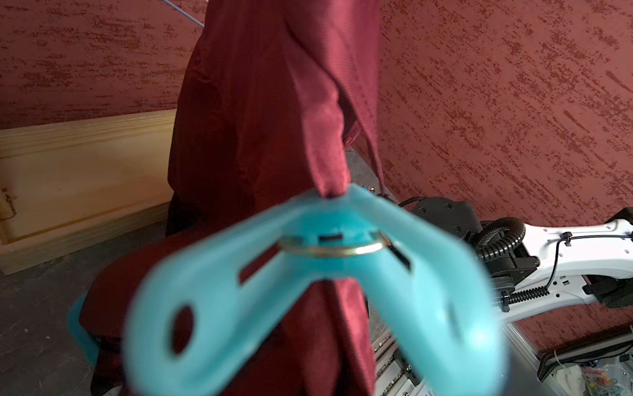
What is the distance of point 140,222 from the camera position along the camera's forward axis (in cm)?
55.7

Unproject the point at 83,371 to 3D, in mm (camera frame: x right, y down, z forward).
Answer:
(-329, 231, 410)

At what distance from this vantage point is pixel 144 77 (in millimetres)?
659

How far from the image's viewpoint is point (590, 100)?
1.883 ft

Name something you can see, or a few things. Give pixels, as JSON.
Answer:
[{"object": "teal clothespin", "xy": [337, 223]}]

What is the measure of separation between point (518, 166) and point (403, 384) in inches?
21.76

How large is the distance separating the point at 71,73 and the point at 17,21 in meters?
0.100

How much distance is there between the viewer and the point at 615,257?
322 millimetres

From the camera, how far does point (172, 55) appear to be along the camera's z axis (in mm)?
660

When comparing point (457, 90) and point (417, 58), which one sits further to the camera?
point (417, 58)

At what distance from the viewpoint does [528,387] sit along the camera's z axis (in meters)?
0.670

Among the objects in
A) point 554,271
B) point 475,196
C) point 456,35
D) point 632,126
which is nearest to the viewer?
point 554,271

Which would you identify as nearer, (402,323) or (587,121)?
(402,323)

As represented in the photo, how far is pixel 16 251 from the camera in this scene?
0.427 meters

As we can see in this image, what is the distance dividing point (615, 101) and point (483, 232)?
536 mm

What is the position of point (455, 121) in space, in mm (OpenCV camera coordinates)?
(384, -195, 783)

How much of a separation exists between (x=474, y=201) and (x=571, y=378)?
1.695ft

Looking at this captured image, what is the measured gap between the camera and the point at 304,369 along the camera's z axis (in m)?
0.074
